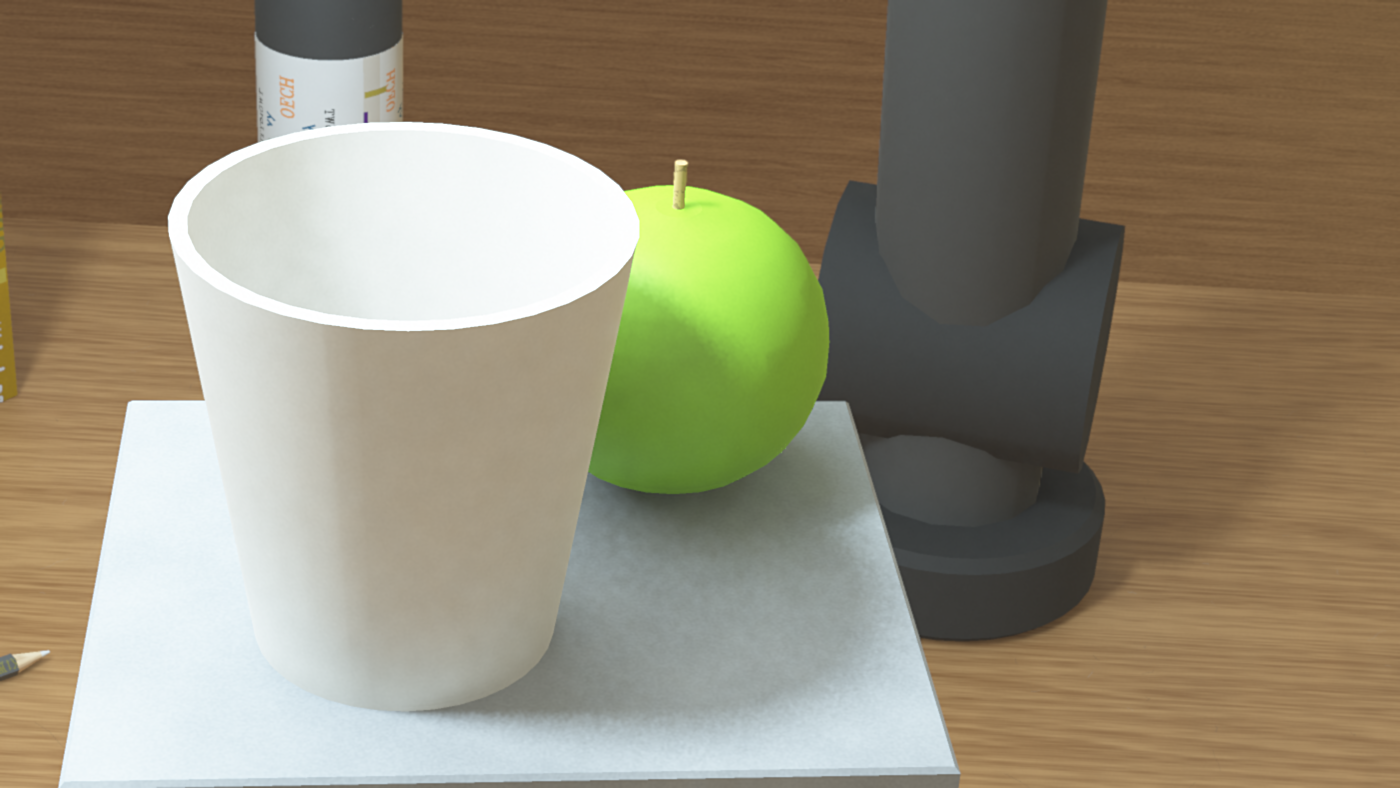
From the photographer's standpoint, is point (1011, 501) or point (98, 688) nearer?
point (98, 688)

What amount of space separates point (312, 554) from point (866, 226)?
43.7 cm

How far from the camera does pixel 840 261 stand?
0.856 meters

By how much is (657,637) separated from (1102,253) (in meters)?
0.391

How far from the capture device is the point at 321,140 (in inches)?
19.04

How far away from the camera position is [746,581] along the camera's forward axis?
0.518 m

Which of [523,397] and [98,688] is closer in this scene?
[523,397]

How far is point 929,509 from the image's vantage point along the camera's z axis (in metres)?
0.890

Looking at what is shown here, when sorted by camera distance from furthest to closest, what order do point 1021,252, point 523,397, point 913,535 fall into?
1. point 913,535
2. point 1021,252
3. point 523,397

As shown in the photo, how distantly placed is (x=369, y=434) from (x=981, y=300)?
17.06 inches

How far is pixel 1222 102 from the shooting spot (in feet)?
9.528

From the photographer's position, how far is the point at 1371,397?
1.064 m

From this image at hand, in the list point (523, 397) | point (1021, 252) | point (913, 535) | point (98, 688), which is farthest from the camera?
point (913, 535)

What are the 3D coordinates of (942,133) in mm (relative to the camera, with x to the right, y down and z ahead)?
(76, -82, 796)

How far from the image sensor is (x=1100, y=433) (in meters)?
1.024

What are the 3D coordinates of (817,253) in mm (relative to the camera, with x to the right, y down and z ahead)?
(116, -139, 2506)

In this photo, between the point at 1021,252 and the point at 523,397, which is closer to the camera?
the point at 523,397

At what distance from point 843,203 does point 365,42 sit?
0.248 m

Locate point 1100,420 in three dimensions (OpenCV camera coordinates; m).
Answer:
(0.164, 0.011, 1.033)

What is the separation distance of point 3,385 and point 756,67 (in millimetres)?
1986

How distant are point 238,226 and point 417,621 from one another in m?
0.082

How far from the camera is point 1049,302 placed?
33.17 inches

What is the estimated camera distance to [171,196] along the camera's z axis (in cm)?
252.9
